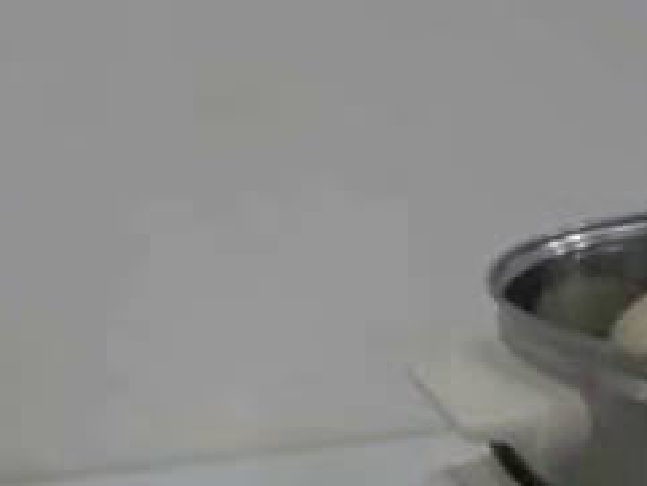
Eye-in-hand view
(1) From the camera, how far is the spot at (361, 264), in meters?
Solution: about 0.711 meters
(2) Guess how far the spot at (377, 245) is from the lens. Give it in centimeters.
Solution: about 71.0 centimeters
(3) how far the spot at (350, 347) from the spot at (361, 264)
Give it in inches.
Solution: about 2.7 inches
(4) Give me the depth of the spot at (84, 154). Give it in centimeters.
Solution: about 65.8 centimeters
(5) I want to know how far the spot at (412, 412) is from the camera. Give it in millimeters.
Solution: about 745 millimeters
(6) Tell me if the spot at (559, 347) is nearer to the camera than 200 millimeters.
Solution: no
